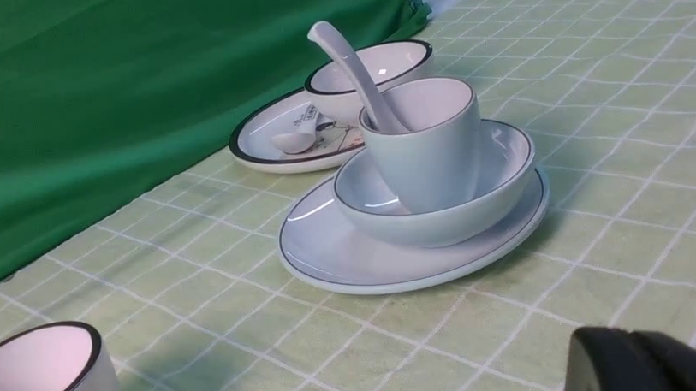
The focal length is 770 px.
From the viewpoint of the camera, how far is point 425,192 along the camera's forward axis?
472 mm

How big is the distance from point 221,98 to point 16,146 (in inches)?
7.85

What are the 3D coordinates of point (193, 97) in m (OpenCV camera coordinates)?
(-0.146, -0.093, 0.730)

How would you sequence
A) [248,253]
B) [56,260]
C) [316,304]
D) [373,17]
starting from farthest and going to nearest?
1. [373,17]
2. [56,260]
3. [248,253]
4. [316,304]

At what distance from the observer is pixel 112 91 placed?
0.675 meters

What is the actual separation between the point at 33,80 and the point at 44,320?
0.206m

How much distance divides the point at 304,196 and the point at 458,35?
1.245ft

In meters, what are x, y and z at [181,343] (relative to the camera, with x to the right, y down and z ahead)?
(-0.103, 0.091, 0.476)

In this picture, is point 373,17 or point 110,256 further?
point 373,17

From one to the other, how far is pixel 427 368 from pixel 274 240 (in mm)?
194

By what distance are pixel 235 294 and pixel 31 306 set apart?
6.64 inches

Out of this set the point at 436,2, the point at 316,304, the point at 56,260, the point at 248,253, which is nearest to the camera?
the point at 316,304

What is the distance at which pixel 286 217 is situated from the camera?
1.767 feet

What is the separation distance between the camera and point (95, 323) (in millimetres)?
521

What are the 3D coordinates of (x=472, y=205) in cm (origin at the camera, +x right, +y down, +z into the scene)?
(6.9, 0.6, 42.8)

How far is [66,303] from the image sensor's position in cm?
55.4

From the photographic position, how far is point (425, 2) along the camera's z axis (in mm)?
1019

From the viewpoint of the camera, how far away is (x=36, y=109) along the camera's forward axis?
632 millimetres

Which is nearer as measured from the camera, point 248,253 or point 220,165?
point 248,253

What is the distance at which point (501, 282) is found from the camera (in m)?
0.444

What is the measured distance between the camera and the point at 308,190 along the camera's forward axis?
2.015ft

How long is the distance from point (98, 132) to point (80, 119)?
0.77 inches

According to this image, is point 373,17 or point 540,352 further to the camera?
point 373,17
